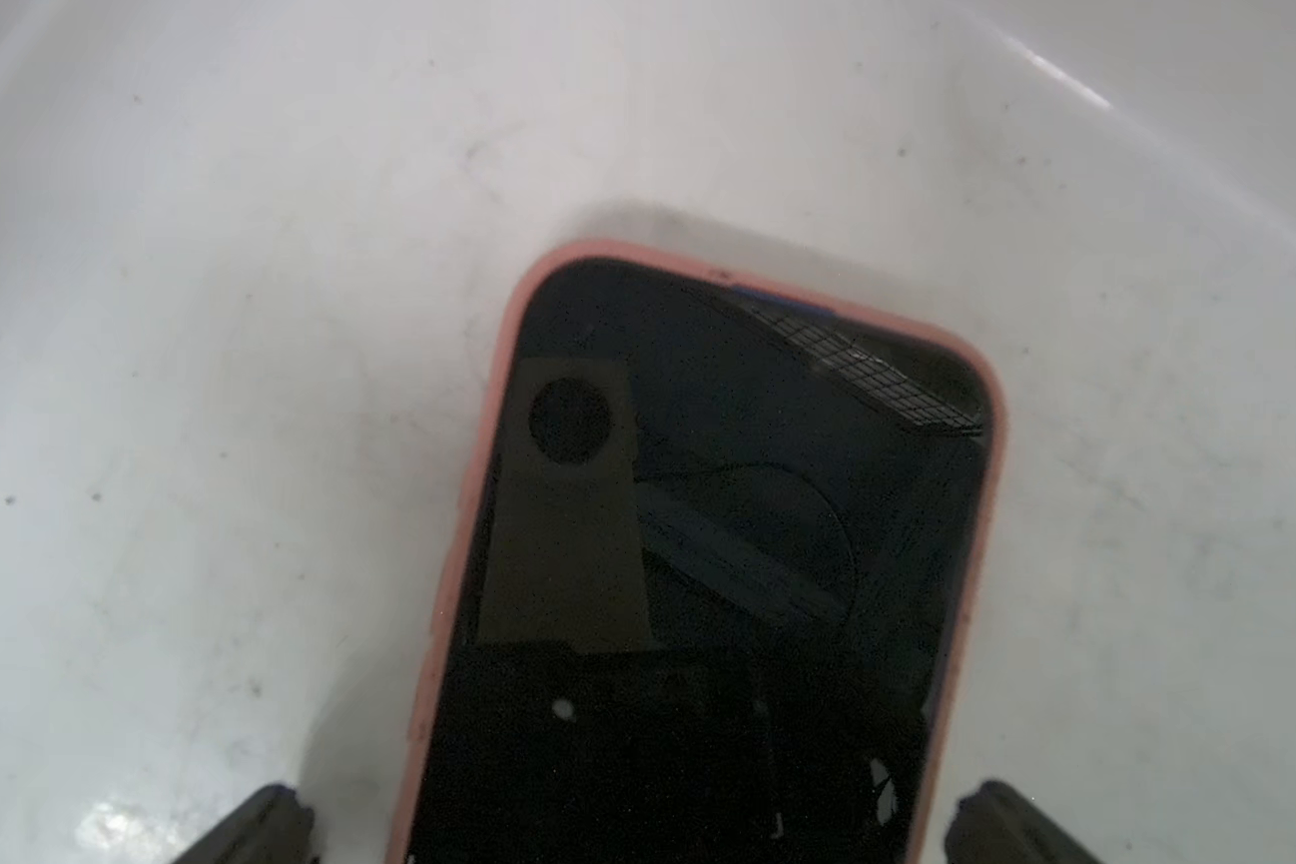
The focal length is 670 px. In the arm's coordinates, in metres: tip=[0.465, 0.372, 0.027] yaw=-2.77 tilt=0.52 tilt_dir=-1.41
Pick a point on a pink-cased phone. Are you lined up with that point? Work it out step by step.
Pink-cased phone: pixel (592, 248)
Where the gripper would land: (639, 806)
Error right in the image ≈ -0.008 m
Error up in the image ≈ 0.077 m
Image right, in the arm's axes = (cos(yaw), sin(yaw)) = (cos(-2.77), sin(-2.77)) = (-0.932, -0.363)
Image up, in the arm's axes = (-sin(yaw), cos(yaw)) = (0.363, -0.932)
Move = error right × image right + error up × image up = -0.008 × (-0.932, -0.363) + 0.077 × (0.363, -0.932) = (0.035, -0.069) m
New position = tip + move = (0.465, 0.372) + (0.035, -0.069) = (0.500, 0.303) m
Length of the move = √(0.035² + (-0.069)²) = 0.077 m
Lined up (within 0.02 m)? 0.077 ≥ 0.02, so no
